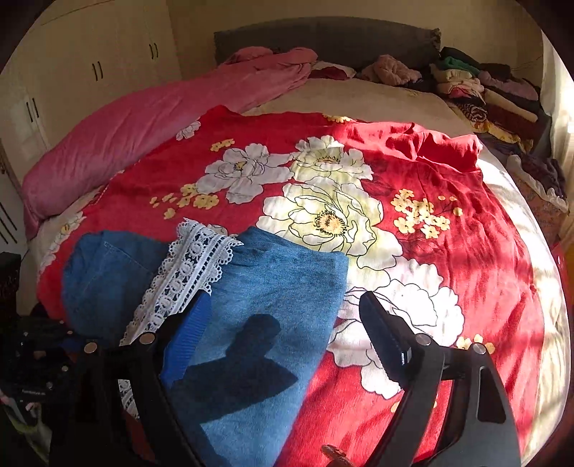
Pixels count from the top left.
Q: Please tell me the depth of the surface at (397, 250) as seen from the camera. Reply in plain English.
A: From the viewpoint of this photo, the surface at (397, 250) is 0.223 meters away.
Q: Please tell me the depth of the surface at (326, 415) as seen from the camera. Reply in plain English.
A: From the viewpoint of this photo, the surface at (326, 415) is 0.124 meters away.
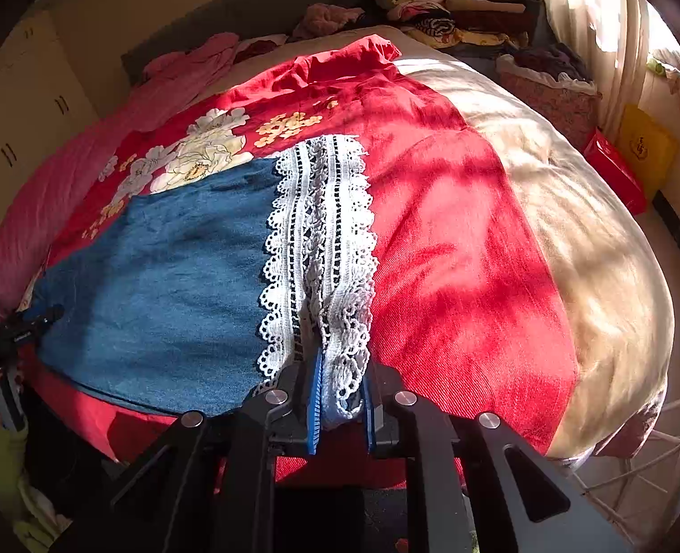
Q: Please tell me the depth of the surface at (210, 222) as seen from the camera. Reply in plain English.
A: From the viewpoint of this photo, the surface at (210, 222) is 0.207 meters away.
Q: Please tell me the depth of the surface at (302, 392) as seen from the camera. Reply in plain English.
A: From the viewpoint of this photo, the surface at (302, 392) is 0.082 meters away.
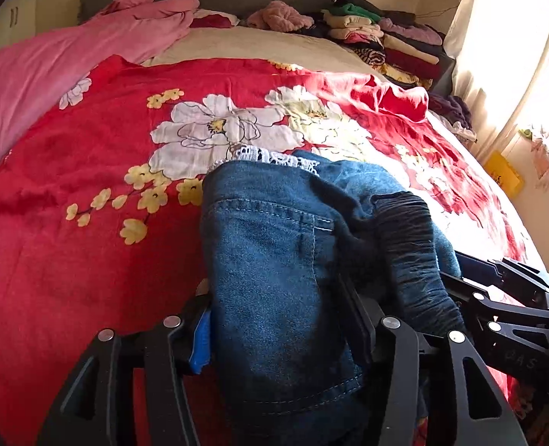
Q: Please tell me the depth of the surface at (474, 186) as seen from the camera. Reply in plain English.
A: From the viewpoint of this photo, the surface at (474, 186) is 0.276 meters away.
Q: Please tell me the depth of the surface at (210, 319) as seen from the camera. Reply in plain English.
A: From the viewpoint of this photo, the surface at (210, 319) is 0.090 meters away.
